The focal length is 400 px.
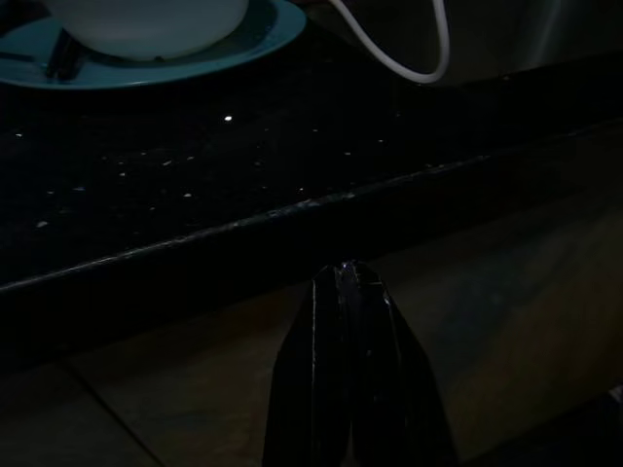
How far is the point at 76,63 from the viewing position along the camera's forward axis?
260 millimetres

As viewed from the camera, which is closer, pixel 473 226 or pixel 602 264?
pixel 473 226

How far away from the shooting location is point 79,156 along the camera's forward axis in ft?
0.621

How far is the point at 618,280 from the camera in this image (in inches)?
15.15

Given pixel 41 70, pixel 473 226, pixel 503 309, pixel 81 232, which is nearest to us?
pixel 81 232

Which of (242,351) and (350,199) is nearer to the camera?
(350,199)

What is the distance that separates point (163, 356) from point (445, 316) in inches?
7.38

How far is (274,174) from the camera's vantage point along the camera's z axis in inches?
6.62

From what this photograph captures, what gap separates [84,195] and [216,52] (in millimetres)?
153

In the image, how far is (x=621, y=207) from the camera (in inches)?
11.34

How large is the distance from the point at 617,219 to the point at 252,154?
28.8cm

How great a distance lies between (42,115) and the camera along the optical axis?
0.224m

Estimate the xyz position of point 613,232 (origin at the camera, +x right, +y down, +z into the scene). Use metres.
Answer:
(0.241, 0.002, 0.311)

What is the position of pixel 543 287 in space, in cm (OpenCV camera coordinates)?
(20.0, 4.9, 33.7)

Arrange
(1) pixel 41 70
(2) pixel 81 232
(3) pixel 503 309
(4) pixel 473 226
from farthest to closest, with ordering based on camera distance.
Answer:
(3) pixel 503 309 → (1) pixel 41 70 → (4) pixel 473 226 → (2) pixel 81 232

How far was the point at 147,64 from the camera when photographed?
0.859 feet

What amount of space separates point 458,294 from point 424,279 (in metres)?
0.053

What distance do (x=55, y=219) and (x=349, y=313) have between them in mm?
128

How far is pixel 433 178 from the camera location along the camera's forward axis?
0.537ft

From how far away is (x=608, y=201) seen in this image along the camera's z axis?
0.907ft

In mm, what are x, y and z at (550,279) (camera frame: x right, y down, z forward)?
(202, 42, 331)

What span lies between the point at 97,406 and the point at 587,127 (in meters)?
0.289

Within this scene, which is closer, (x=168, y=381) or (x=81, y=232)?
(x=81, y=232)
